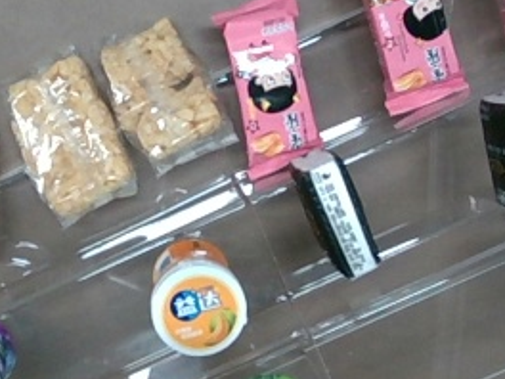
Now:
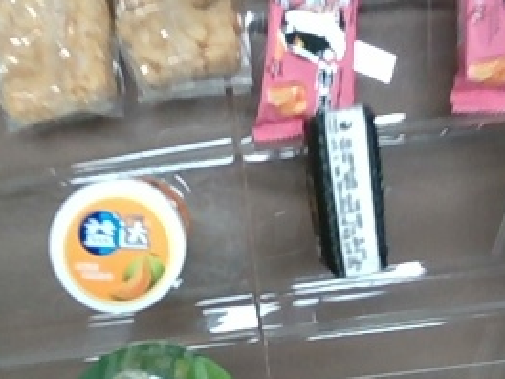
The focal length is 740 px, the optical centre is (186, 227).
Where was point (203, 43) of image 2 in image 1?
[193, 121]
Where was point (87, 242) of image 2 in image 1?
[178, 314]
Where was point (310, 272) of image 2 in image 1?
[315, 255]
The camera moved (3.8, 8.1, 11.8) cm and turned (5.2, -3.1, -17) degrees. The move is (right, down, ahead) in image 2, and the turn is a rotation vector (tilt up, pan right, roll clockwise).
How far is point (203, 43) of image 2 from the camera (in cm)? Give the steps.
In image 1: (193, 121)
Lens distortion: small
With the camera's turn undone = (193, 121) rotated by (-5.2, 3.1, 17) degrees = (253, 200)
Parallax in y = 200 - 43 = 157 px
Pixels from centre = 200 - 227 = -27 px
Depth = (focal length · move down - pixels from centre · move ahead) / parallax = (740 · 8.1 - (-27) · 11.8) / 157 = (5994 - (-318.6)) / 157 = 6312.6 / 157 = 40.2 cm
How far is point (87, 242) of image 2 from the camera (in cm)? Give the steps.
In image 1: (178, 314)
Lens distortion: small
With the camera's turn undone = (178, 314) rotated by (-5.2, 3.1, 17) degrees = (182, 382)
Parallax in y = 382 - 242 = 140 px
Pixels from centre = 382 - 227 = 155 px
Depth = (focal length · move down - pixels from centre · move ahead) / parallax = (740 · 8.1 - 155 · 11.8) / 140 = (5994 - 1829) / 140 = 4165 / 140 = 29.8 cm
